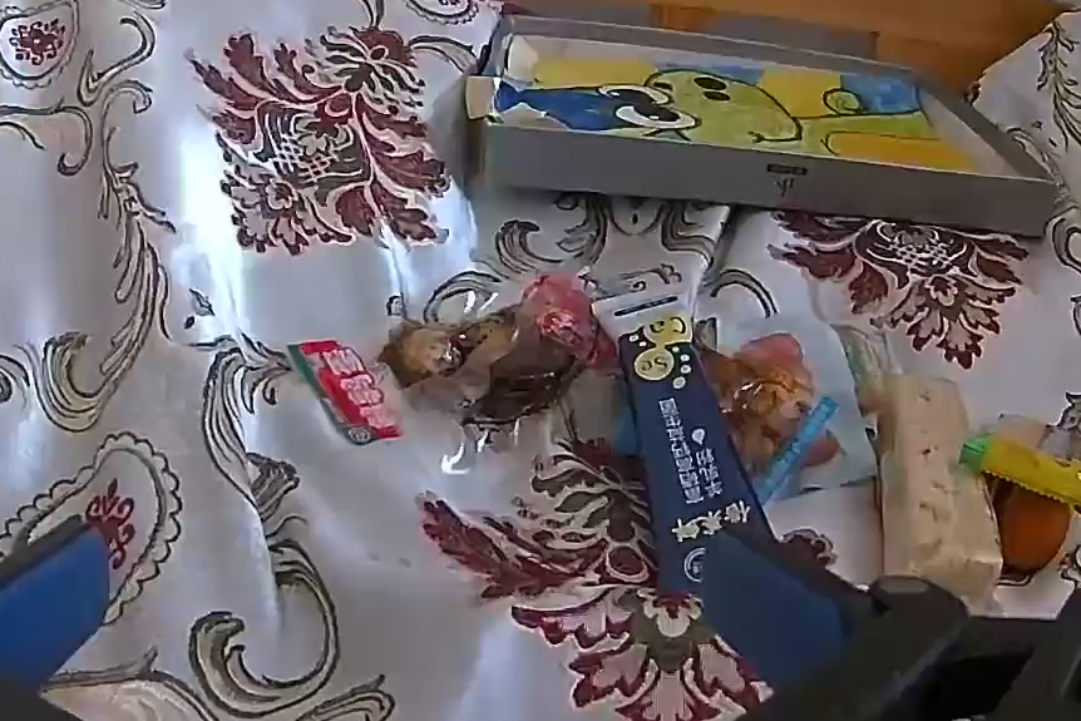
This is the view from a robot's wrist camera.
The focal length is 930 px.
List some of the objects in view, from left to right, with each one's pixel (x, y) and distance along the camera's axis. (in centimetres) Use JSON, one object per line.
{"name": "red snack packet", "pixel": [353, 395], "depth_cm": 38.7}
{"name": "clear plastic snack bag", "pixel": [502, 368], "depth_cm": 38.6}
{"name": "colorful drawing", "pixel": [743, 105], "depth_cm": 63.4}
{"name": "clear plastic snack bag", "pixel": [785, 391], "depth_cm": 37.1}
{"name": "beige wrapped bread", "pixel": [939, 526], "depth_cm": 27.7}
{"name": "brown egg", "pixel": [1033, 528], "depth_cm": 28.5}

